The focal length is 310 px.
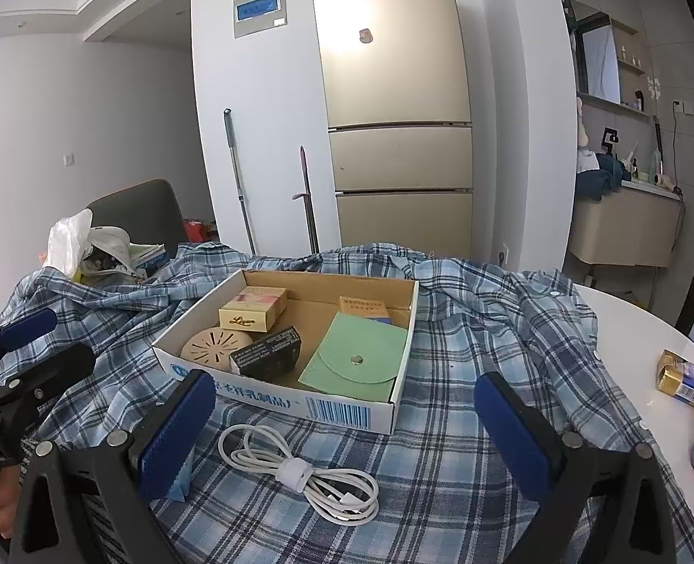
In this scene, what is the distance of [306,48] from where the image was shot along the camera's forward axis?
129.7 cm

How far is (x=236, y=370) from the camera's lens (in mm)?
233

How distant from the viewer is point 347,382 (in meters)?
0.232

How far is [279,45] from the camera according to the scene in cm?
130.2

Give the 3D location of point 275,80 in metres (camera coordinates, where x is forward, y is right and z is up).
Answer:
(1.408, -0.391, 1.112)

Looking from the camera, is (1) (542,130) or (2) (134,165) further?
(2) (134,165)

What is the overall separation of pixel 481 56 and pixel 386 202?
1.047 metres

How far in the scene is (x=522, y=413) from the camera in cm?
7.4

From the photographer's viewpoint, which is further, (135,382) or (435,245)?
(435,245)

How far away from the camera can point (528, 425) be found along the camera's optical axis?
0.226ft

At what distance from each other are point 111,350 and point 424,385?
0.368 m

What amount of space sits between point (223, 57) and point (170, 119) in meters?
1.759

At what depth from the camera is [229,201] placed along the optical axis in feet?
5.901

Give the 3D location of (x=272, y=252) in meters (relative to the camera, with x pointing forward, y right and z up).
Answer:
(1.912, -0.473, 0.185)

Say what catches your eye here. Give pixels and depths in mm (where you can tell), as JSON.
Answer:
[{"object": "blue plaid shirt", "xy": [494, 330], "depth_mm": 306}, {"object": "green pouch", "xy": [359, 355], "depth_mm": 255}, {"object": "bare white tabletop", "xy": [644, 335]}, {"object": "shallow cardboard box", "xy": [288, 400], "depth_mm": 225}, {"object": "coiled white cable", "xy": [303, 471]}]

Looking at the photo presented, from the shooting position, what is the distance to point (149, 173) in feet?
8.091

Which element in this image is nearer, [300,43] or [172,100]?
[300,43]

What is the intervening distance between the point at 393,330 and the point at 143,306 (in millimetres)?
359
